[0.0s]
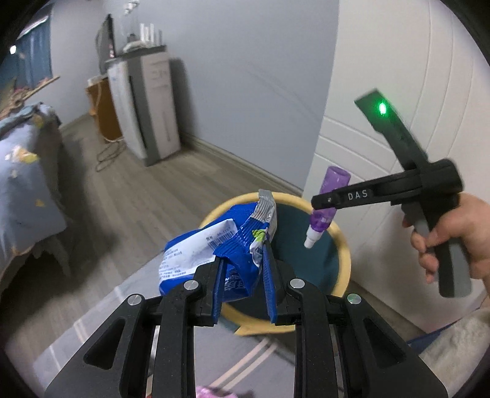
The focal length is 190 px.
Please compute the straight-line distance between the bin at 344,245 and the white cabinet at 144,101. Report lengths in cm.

~91.2 centimeters

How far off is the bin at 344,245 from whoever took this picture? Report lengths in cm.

~28.9 centimeters

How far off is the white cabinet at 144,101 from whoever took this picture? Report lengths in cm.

~67.7 centimeters

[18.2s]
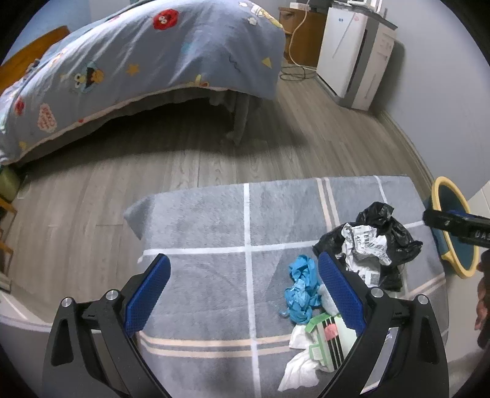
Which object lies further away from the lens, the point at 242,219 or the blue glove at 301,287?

the point at 242,219

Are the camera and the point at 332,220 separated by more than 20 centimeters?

yes

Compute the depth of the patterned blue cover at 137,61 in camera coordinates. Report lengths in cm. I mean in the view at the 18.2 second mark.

~37.3 centimeters

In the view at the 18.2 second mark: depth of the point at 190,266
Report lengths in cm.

~21.6 centimeters

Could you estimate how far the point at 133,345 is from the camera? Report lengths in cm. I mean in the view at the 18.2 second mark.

~4.2 centimeters

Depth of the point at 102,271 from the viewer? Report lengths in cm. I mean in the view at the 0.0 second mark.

~47.9 centimeters

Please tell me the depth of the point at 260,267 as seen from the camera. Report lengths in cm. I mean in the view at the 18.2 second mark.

~21.9 centimeters

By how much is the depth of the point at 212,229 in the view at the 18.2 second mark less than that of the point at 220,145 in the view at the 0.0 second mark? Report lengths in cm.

60.2 centimeters

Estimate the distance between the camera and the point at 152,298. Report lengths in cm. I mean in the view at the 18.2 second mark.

~7.9 centimeters

